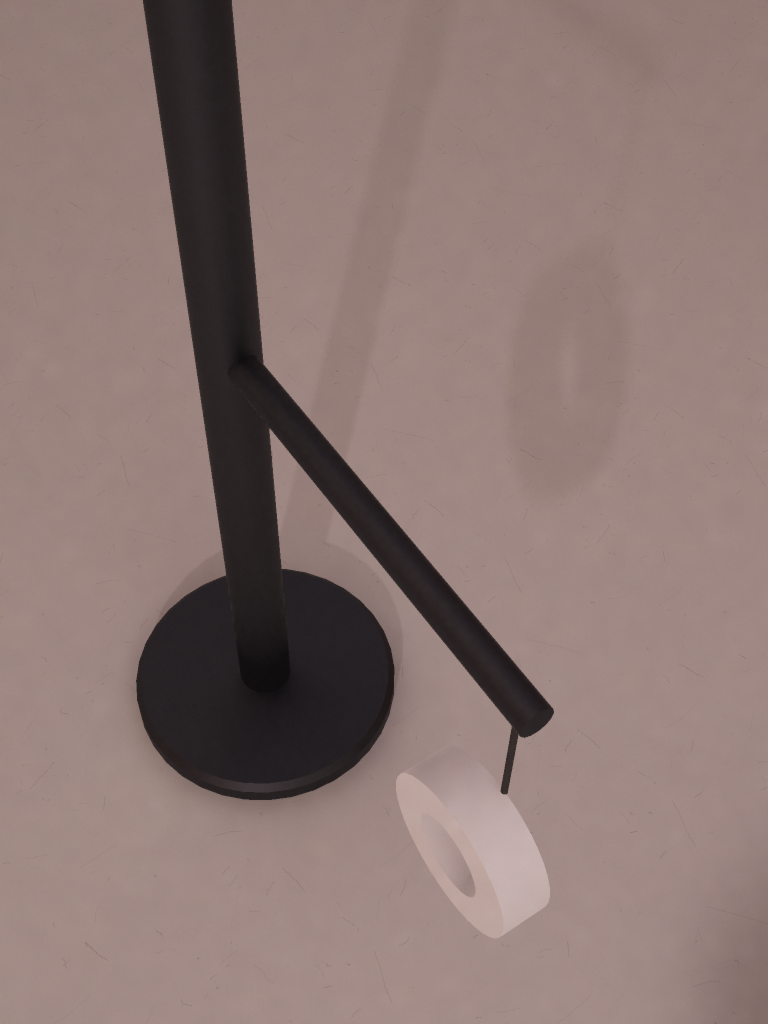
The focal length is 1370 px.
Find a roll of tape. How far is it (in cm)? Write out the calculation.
Pixel: (477, 836)
Endpoints: (424, 759), (522, 920)
Size in pixels = √((522 - 424)² + (920 - 759)²) = 188 px
Actual size ≈ 6.1 cm
Depth = focal length · actual size / size in pixels = 1370 · 6.1 / 188 = 44.5 cm
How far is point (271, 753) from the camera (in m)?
0.631
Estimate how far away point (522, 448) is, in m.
0.761
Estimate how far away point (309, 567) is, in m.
0.711
